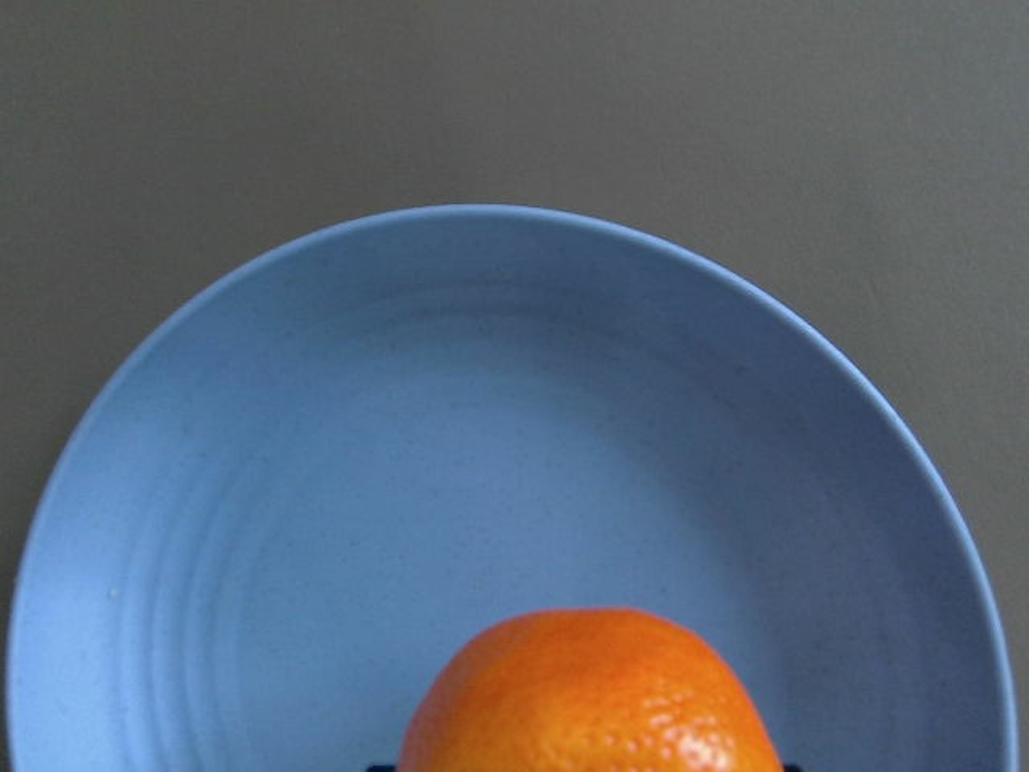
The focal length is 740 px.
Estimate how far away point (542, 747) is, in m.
0.120
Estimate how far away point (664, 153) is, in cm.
18.9
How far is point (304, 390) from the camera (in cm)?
19.2
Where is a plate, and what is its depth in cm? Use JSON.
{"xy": [438, 422], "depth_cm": 19.3}
